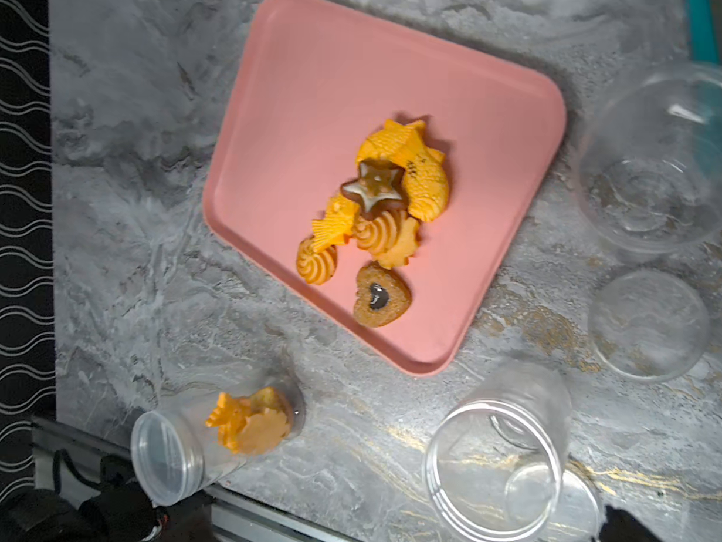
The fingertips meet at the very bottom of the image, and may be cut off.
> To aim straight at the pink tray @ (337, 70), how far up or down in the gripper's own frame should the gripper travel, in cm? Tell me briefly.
That's 10.9 centimeters up, gripper frame.
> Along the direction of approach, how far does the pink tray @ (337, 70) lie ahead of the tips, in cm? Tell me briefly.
32.8 centimeters forward.
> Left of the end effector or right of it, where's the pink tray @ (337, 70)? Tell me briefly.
Hmm, left.
